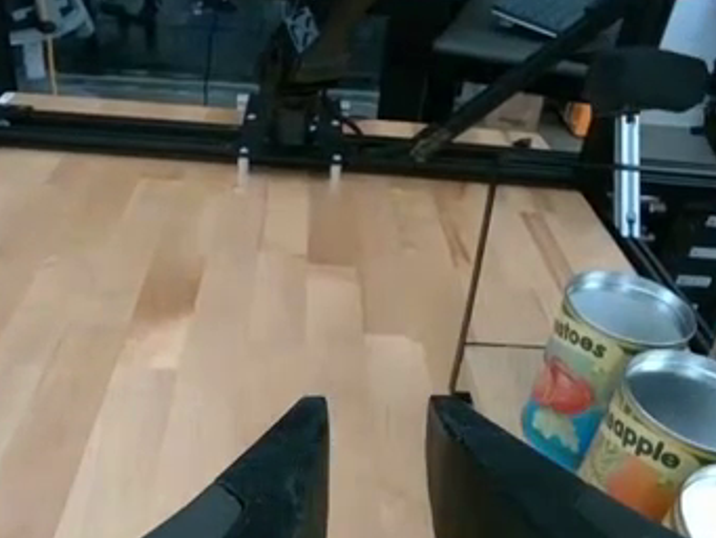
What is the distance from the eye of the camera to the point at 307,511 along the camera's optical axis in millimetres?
69

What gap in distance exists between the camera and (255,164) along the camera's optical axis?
79.4 centimetres

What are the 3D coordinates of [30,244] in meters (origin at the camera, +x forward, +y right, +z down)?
(0.602, -0.300, -0.022)

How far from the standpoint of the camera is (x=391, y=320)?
22.63 inches

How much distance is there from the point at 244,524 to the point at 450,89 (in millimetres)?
1135

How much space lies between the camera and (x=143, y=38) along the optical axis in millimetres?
3357

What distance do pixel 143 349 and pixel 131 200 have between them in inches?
9.60

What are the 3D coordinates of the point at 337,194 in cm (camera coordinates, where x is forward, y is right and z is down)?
(75.9, -2.5, -8.2)

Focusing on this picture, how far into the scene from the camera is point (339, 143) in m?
0.809

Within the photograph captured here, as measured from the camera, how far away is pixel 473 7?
126.6cm

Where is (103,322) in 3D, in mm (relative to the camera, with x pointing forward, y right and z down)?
(523, -201, 42)

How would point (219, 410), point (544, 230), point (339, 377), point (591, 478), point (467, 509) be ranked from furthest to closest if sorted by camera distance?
1. point (544, 230)
2. point (339, 377)
3. point (219, 410)
4. point (591, 478)
5. point (467, 509)

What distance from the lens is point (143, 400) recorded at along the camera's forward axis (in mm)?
458

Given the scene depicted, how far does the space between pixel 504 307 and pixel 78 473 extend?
0.379 metres

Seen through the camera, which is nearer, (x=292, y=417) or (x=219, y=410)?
(x=292, y=417)

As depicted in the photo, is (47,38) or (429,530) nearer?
(429,530)

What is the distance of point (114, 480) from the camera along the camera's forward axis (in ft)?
1.305

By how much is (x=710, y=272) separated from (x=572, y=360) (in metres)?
0.634

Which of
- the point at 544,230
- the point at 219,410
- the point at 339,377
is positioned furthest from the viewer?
the point at 544,230

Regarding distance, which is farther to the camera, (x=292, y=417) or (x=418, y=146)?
(x=418, y=146)

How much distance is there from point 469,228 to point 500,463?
0.660 metres

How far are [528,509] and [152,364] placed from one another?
457mm

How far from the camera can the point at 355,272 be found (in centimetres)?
62.9
